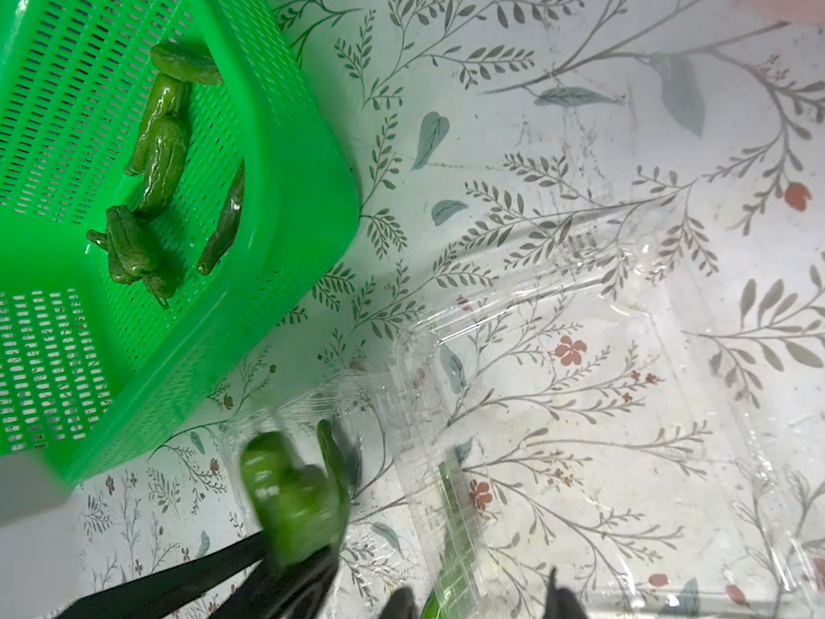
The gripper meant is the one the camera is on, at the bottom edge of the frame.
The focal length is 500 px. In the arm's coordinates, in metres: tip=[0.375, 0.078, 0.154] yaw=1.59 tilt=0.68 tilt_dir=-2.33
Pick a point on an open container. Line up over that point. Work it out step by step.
Open container: at (604, 391)
Spot straight below the gripper: (651, 454)
Error right in the picture ≈ -0.022 m
Error up in the picture ≈ 0.025 m
Picture right, in the arm's axes = (cos(yaw), sin(yaw)) = (cos(1.59), sin(1.59)) = (-0.019, 1.000)
Picture up, in the arm's axes = (-sin(yaw), cos(yaw)) = (-1.000, -0.019)
Move = error right · picture right + error up · picture up = -0.022 · (-0.019, 1.000) + 0.025 · (-1.000, -0.019) = (-0.025, -0.022) m
Target = tip + move = (0.375, 0.078) + (-0.025, -0.022) = (0.350, 0.056) m
Distance to move = √((-0.025)² + (-0.022)²) = 0.033 m
Lined up before moving (within 0.02 m)? 0.033 ≥ 0.02, so no
